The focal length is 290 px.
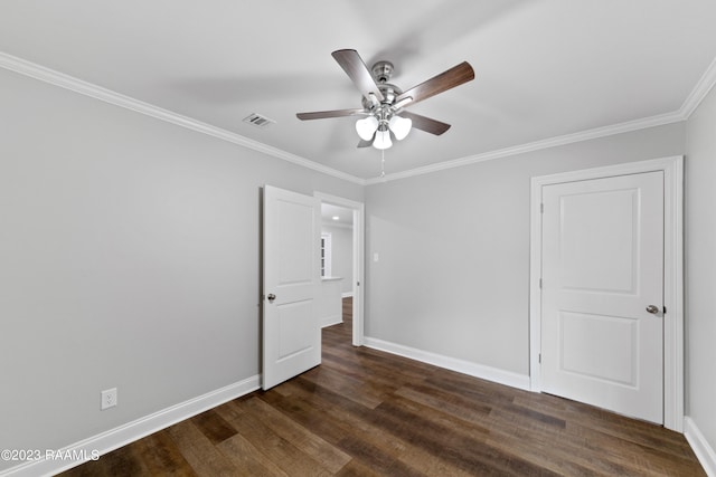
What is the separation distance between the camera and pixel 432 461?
189 centimetres

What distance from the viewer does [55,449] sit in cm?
179

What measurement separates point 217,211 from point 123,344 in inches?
47.6

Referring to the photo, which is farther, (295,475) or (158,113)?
(158,113)

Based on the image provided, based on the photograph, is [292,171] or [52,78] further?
[292,171]

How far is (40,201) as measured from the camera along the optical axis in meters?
1.78

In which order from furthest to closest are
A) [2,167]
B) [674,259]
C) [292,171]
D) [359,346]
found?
[359,346] > [292,171] > [674,259] > [2,167]

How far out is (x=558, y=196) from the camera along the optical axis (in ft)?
9.06

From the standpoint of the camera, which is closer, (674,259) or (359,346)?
(674,259)

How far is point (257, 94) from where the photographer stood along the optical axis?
205 cm

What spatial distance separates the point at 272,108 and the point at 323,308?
3.99 meters

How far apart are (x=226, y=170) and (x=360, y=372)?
255 cm

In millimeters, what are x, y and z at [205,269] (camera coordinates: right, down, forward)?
(-1329, 273, 2527)

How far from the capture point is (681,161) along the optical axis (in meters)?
2.25

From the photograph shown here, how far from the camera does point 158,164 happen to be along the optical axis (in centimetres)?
227

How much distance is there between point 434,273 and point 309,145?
2079mm

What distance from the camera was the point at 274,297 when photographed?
292 cm

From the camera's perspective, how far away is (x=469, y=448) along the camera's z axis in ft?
6.64

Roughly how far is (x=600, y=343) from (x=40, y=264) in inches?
166

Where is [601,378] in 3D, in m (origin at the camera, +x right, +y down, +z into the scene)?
(2.13, 1.22, 2.54)

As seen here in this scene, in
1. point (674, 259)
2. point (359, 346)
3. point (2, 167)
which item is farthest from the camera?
point (359, 346)

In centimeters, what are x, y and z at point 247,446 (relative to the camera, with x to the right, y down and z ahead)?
(-77, 145, 203)

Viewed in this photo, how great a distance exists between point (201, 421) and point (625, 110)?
4.10m
